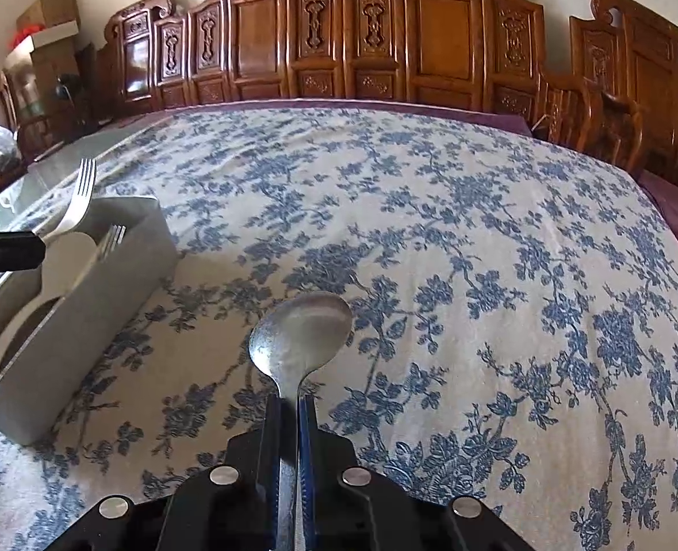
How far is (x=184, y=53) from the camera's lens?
1.28 meters

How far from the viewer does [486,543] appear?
0.170 ft

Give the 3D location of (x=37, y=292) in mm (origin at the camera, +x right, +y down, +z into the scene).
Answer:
(-268, 6, 233)

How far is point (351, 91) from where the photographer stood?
46.34 inches

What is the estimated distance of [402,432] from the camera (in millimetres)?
162

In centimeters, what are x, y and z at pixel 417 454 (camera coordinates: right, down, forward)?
(4.0, 8.4, 15.2)

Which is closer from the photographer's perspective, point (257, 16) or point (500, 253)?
point (500, 253)

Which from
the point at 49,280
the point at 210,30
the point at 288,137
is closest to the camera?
the point at 49,280

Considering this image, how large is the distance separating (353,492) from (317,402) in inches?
4.26

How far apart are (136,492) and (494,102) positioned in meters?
1.31

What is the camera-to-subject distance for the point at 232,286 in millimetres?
248

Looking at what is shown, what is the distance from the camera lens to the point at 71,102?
129.1cm

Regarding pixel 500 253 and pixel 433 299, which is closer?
pixel 433 299

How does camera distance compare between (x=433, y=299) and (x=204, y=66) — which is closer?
(x=433, y=299)

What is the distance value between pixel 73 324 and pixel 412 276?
22.9 centimetres

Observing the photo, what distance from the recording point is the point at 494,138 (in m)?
0.50

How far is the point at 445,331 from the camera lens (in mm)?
212

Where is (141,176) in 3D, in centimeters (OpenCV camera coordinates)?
(-27.8, -15.3, 44.3)

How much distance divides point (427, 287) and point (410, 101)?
1.10m

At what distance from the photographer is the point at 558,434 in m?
0.15

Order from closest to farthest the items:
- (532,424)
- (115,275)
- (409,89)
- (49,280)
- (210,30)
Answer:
(532,424), (115,275), (49,280), (409,89), (210,30)

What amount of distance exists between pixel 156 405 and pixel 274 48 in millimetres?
1406

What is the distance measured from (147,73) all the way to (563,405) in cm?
194.5
